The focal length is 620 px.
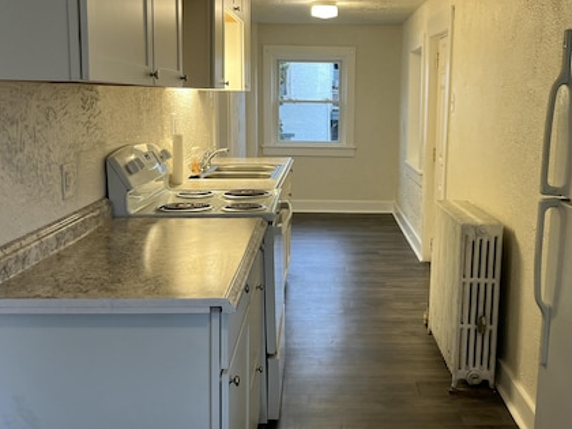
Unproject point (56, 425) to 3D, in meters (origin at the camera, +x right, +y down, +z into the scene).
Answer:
(-0.56, 0.52, 1.57)

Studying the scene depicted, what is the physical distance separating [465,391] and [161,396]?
1937 mm

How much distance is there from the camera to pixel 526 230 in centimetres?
269

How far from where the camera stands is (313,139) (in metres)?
7.70

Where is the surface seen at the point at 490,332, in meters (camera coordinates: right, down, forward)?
(1.02, 0.59, 3.03)

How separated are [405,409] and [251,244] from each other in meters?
1.29

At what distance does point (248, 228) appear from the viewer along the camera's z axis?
2.34 m

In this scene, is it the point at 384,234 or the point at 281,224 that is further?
the point at 384,234

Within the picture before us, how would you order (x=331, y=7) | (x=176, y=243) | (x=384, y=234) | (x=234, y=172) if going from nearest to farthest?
(x=176, y=243), (x=234, y=172), (x=331, y=7), (x=384, y=234)

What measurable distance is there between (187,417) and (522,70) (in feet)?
6.94

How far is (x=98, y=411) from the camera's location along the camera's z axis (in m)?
1.57

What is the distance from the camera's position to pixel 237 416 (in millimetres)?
1876

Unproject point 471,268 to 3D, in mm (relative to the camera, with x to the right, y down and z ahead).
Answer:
(921, 270, 3010)

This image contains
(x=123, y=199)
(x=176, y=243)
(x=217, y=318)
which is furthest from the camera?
(x=123, y=199)

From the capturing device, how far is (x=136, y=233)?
7.42ft

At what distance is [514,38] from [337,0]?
2.88m

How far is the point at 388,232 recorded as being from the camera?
259 inches

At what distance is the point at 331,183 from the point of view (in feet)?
25.3

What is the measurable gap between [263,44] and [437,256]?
15.2 ft

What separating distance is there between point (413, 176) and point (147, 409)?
4.98 metres

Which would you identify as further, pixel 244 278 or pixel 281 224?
pixel 281 224

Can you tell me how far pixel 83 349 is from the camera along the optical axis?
5.11 ft

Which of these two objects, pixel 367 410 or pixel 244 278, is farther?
pixel 367 410
